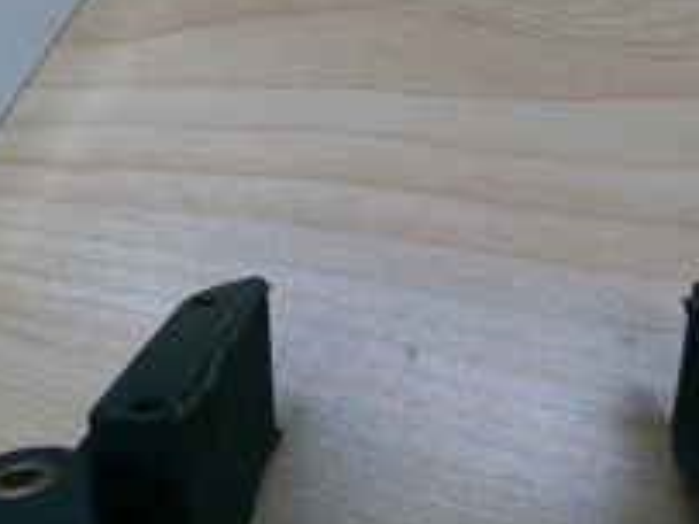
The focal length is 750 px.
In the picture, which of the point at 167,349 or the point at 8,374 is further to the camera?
the point at 8,374

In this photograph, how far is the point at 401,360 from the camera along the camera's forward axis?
11.3cm

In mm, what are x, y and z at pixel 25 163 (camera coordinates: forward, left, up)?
(139, 57, 17)

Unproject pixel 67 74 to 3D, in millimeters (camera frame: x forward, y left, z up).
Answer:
(150, 53, 35)

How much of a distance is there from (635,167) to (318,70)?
6.2 centimetres

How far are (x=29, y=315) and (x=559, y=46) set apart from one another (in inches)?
4.24

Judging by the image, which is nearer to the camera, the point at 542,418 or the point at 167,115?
the point at 542,418

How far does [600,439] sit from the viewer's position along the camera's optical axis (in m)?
0.104

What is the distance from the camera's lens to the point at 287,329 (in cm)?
11.7

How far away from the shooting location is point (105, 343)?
0.388 ft

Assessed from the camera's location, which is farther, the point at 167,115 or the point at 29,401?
the point at 167,115

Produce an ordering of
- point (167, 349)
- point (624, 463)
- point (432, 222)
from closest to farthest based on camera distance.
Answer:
point (167, 349) → point (624, 463) → point (432, 222)

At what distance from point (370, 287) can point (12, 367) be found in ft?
0.183

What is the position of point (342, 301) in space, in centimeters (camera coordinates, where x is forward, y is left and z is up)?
(12.0, 0.1, -0.6)

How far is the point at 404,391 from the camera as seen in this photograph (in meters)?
0.111

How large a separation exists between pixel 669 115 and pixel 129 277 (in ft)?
0.328

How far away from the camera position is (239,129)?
0.140 metres

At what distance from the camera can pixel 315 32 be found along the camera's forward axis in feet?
0.501

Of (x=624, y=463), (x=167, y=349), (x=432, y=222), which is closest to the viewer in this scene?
(x=167, y=349)

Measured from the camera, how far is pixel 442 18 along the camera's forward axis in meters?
0.153

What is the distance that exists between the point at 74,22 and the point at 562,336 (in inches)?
4.52

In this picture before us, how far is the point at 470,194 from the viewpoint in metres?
0.129

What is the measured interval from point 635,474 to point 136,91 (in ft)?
0.363
